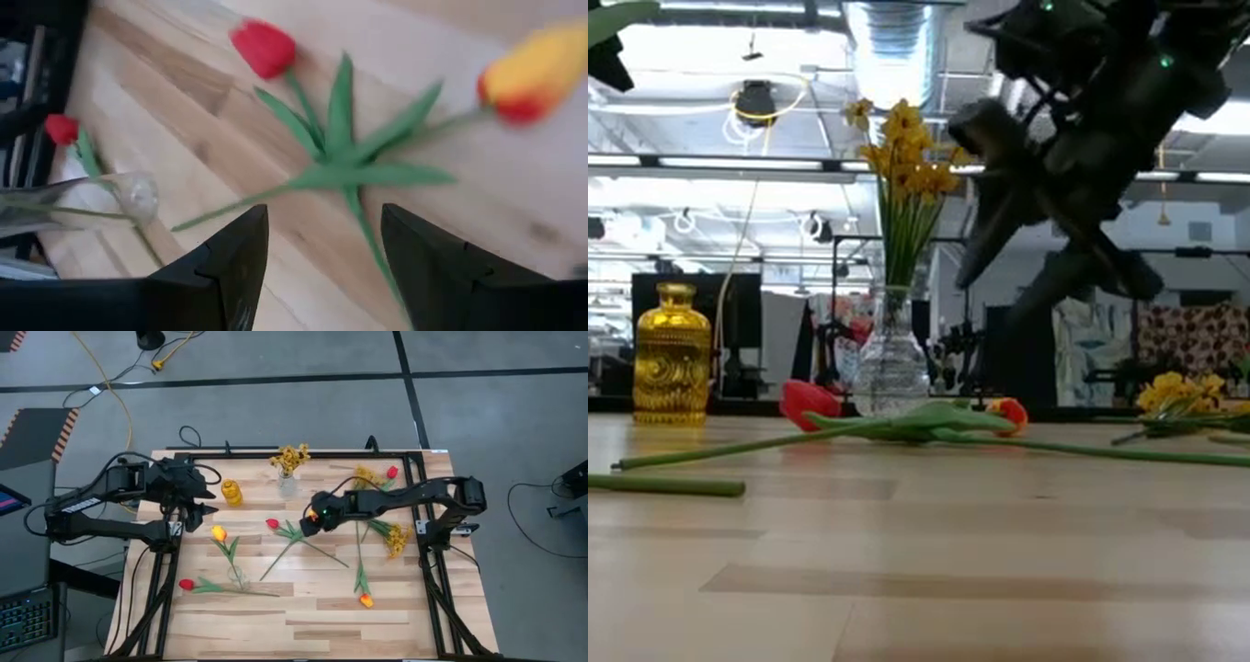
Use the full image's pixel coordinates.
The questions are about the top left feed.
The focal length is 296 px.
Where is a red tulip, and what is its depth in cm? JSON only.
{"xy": [263, 45], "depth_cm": 19.7}
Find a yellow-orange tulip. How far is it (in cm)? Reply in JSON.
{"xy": [528, 78], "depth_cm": 12.6}
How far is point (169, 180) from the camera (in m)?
0.32
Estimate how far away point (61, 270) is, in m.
0.47
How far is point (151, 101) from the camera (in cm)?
33.5
